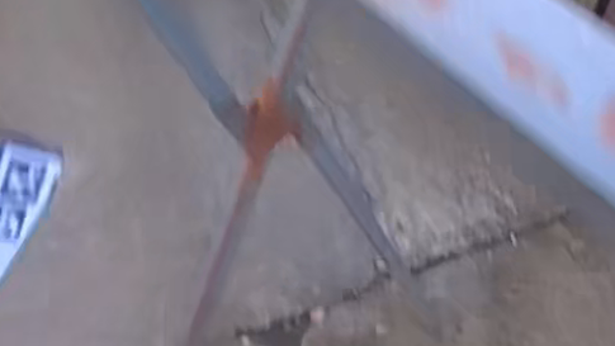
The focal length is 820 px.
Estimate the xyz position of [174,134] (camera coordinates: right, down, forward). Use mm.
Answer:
(-286, -82, 1782)

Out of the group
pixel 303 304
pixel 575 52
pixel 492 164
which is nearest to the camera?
pixel 575 52

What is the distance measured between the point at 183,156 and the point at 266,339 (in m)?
0.44

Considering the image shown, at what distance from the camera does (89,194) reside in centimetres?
173.0

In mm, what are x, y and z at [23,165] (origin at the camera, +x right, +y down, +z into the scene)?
(-104, -3, 305)

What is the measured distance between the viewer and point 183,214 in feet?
5.75

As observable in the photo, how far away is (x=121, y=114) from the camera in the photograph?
1909 millimetres

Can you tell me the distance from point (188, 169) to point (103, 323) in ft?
1.18

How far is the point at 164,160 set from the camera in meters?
1.77

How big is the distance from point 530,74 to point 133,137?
1.67 meters

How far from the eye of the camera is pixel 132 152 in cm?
176.0

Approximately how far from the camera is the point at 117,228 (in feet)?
5.65

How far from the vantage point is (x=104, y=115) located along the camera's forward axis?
1905 mm

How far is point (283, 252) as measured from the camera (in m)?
1.72

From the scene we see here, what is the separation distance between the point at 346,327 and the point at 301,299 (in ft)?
0.36

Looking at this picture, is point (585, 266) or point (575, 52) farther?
point (585, 266)

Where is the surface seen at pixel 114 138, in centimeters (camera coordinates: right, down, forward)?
(-40.6, -7.3, 175.4)

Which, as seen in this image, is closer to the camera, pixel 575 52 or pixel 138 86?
pixel 575 52

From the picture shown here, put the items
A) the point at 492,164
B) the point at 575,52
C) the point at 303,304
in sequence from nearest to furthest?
1. the point at 575,52
2. the point at 303,304
3. the point at 492,164

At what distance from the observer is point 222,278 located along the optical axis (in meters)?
1.68

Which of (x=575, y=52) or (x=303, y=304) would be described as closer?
(x=575, y=52)

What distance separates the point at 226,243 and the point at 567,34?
1610mm

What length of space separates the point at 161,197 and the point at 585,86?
65.12 inches
